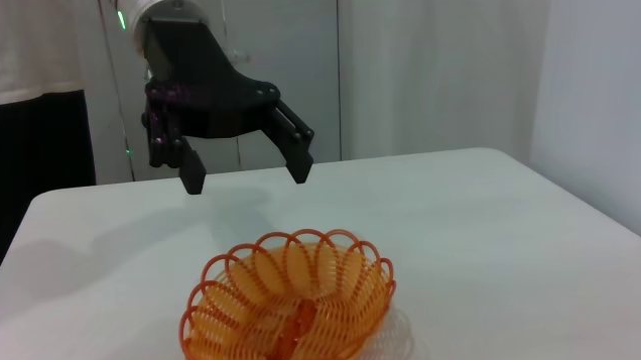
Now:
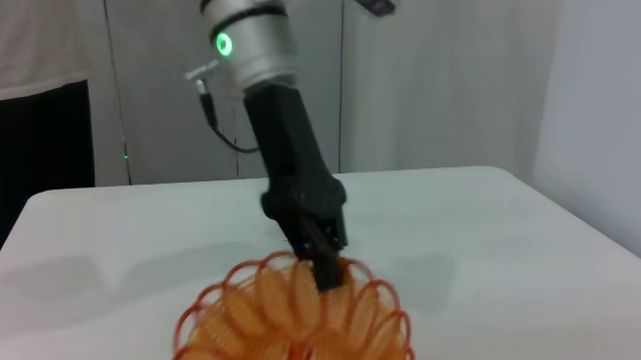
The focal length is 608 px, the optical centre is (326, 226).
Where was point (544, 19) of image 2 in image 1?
[536, 1]
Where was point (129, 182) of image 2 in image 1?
[132, 177]
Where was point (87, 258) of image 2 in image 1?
[92, 255]
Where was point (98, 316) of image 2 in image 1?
[104, 310]
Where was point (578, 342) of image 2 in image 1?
[572, 320]
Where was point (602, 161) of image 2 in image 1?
[596, 141]
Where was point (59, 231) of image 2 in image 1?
[64, 229]
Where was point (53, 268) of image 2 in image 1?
[60, 266]
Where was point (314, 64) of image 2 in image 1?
[312, 52]
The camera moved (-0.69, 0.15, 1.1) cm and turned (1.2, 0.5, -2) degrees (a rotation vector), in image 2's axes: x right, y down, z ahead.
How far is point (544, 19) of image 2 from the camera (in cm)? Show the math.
Match in image 1: (536, 1)
Lens distortion: small
Without the rotation = (536, 1) rotated by (-1.2, -0.5, 2) degrees = (536, 23)
Shift in x = 536 - 544 = -8 px, too small to triangulate
Depth by eye ≈ 81.1 cm
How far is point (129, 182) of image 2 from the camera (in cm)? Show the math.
Match in image 1: (132, 177)
Lens distortion: small
Without the rotation = (132, 177) rotated by (-1.2, -0.5, 2) degrees = (128, 183)
Shift in x = 128 - 129 = -1 px, too small to triangulate
Depth by eye ≈ 185.5 cm
